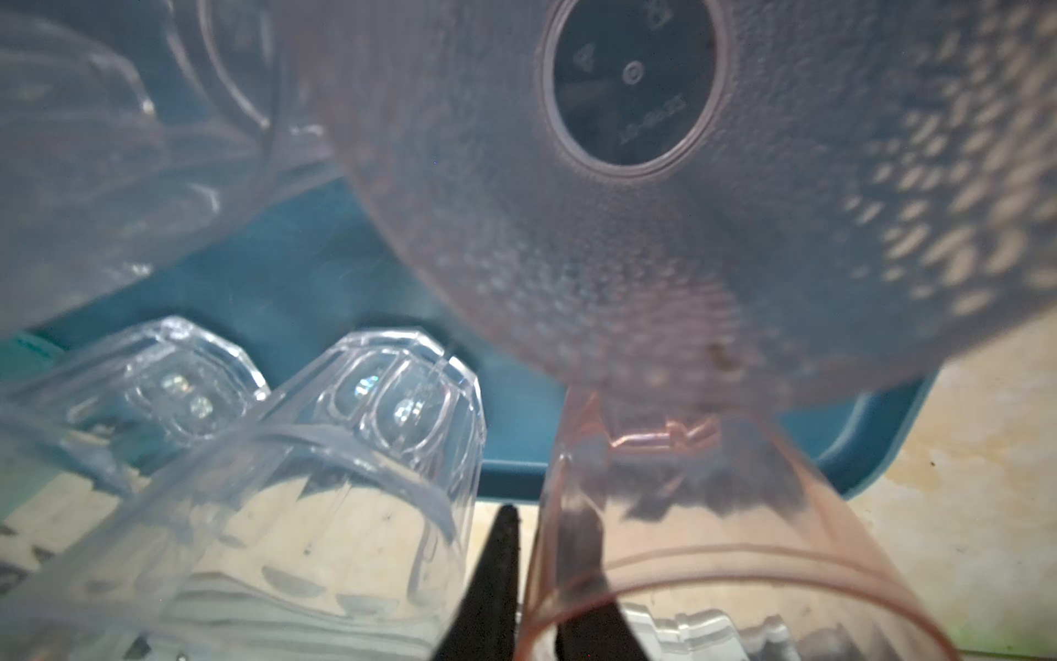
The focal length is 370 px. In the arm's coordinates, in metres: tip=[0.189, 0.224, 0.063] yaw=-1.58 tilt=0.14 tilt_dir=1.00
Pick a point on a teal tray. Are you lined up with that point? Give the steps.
Teal tray: pixel (514, 445)
Where the gripper would land: (549, 408)
Error right in the picture: about -0.015 m
Error up in the picture: about -0.019 m
Picture right, in the arm's axes = (cos(yaw), sin(yaw)) = (cos(-1.58), sin(-1.58)) = (-0.009, -1.000)
Picture up, in the arm's axes = (-sin(yaw), cos(yaw)) = (1.000, -0.009)
Move = error right * picture right + error up * picture up = -0.015 * (-0.009, -1.000) + (-0.019) * (1.000, -0.009) = (-0.019, 0.015) m
New position = tip + move = (0.189, 0.224) + (-0.019, 0.015) = (0.170, 0.239) m
Length of the move = sqrt((-0.019)^2 + 0.015^2) = 0.024 m
Lined up (within 0.02 m)? 0.024 >= 0.02, so no
